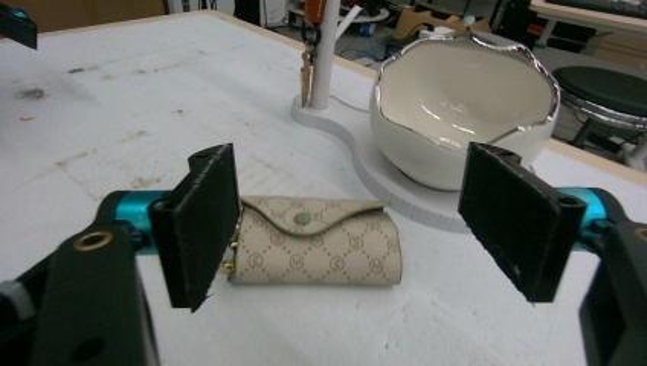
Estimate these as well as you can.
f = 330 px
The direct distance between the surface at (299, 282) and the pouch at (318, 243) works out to one inch.
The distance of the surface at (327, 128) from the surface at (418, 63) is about four inches.
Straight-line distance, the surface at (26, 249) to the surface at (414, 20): one hundred five inches.
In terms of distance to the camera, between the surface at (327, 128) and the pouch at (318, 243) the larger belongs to the surface at (327, 128).
